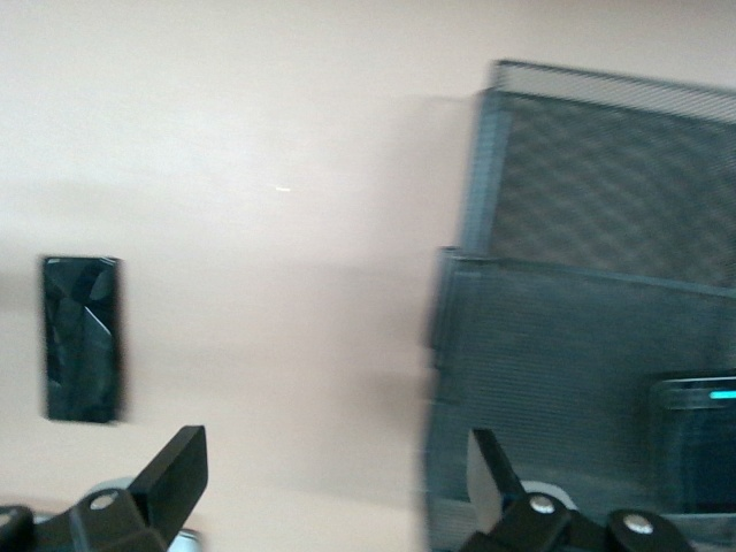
(1) Estimate the real-world distance between the long black phone @ (x=81, y=337) and the small black phone @ (x=695, y=444). Use centimetres. Answer in a sentence.
Solution: Going straight from the long black phone @ (x=81, y=337) to the small black phone @ (x=695, y=444) covers 48.6cm.
(2) Tell which is farther away: the long black phone @ (x=81, y=337) or the small black phone @ (x=695, y=444). Answer in a sentence.
Solution: Of the long black phone @ (x=81, y=337) and the small black phone @ (x=695, y=444), the one with the larger depth is the long black phone.
(3) How long does the long black phone @ (x=81, y=337) measure from end to end in centimetres? Answer in a sentence.
Solution: The longest visible dimension of the long black phone @ (x=81, y=337) is 15.8cm.
